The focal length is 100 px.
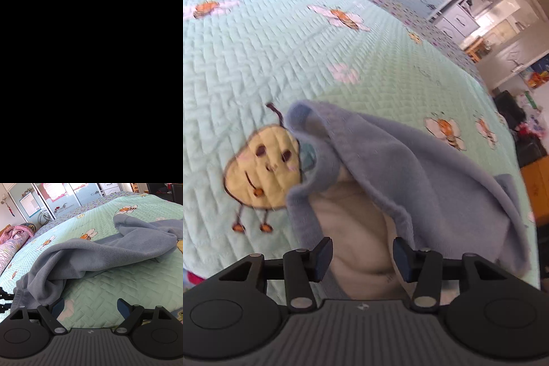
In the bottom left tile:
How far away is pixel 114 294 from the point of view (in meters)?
0.194

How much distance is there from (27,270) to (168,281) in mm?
615

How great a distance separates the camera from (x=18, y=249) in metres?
1.220

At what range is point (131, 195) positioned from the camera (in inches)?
30.78

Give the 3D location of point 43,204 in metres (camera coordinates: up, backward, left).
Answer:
(1.738, -1.964, 1.189)

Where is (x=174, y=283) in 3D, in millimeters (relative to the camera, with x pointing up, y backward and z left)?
(-16, -149, -154)

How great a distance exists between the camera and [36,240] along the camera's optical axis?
0.965 metres

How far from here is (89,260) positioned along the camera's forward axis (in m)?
0.197

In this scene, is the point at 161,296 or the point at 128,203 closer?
the point at 161,296

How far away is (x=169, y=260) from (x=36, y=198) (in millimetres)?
2894

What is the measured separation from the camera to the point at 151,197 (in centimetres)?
52.0

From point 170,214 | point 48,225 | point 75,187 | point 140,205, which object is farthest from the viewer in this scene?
point 75,187

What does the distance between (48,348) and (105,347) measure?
30 mm

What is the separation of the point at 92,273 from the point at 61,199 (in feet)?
8.419

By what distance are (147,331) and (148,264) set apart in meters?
0.186

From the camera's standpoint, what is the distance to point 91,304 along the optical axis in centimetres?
20.1

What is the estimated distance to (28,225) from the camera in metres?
1.406

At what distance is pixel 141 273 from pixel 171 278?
0.065m

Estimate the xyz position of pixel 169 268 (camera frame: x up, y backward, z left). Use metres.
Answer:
(0.012, -0.172, -0.159)

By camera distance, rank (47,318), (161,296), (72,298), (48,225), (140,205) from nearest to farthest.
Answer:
(47,318) → (161,296) → (72,298) → (140,205) → (48,225)

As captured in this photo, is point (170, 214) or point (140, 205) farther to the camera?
point (140, 205)

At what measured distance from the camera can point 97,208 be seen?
0.778 m

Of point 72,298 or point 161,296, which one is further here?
point 72,298
